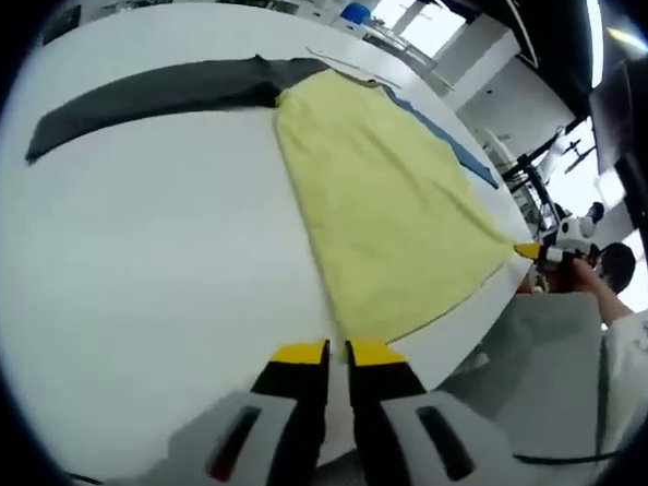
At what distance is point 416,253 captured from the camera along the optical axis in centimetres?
20.5

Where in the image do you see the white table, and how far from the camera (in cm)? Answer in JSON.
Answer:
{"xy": [140, 261], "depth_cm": 10.2}

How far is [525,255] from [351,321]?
0.359 metres

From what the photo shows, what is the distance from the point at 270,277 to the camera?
13.7 cm

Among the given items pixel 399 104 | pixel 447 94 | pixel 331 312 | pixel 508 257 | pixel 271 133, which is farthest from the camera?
pixel 447 94

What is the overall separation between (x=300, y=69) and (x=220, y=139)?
0.729ft

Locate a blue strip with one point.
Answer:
(456, 151)

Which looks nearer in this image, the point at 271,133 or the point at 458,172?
the point at 271,133

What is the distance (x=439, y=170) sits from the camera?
31.7cm

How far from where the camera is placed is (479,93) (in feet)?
11.095

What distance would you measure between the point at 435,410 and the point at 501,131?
17.802 feet

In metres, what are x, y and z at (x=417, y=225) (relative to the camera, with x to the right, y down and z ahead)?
(0.097, -0.018, 0.225)

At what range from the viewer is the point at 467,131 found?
0.711 metres

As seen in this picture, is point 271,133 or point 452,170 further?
point 452,170

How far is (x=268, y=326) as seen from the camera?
0.123 meters

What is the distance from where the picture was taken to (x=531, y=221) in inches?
55.31

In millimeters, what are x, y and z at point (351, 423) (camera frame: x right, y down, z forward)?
(16, 114, 112)

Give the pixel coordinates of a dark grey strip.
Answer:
(151, 96)

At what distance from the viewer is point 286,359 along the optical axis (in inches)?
3.51

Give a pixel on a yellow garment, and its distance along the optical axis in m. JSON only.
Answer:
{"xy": [380, 205], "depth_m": 0.211}

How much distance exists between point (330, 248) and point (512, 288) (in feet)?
1.170
